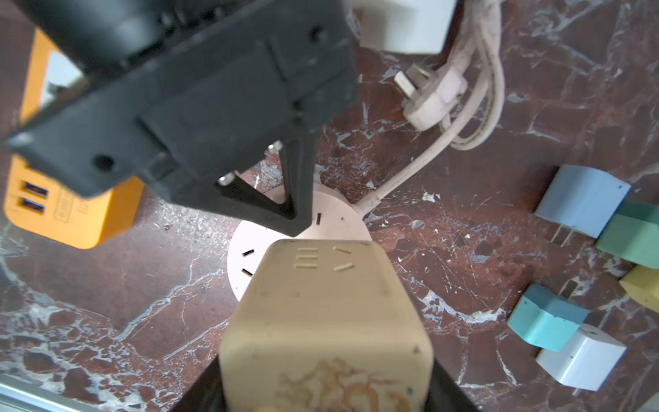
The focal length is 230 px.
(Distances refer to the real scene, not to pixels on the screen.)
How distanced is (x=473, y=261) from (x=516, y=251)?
0.042 metres

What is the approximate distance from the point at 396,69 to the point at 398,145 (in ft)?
0.158

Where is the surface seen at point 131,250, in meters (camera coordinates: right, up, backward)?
(-0.143, -0.030, -0.174)

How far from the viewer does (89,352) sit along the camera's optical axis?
19.1 cm

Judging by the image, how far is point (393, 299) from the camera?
70 millimetres

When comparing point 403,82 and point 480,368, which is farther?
point 480,368

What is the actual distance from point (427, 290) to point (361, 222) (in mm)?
109

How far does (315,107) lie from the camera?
5.8 cm

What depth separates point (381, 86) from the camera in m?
0.163

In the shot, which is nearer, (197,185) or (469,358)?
(197,185)

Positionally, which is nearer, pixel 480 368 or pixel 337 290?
pixel 337 290

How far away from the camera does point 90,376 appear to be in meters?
0.196

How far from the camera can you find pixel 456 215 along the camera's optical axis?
0.638 feet

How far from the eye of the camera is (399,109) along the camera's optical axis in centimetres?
16.8

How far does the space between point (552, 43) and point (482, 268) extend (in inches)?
6.65

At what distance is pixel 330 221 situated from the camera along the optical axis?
5.98 inches

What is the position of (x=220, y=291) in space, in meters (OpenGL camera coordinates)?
(-0.083, -0.064, -0.190)
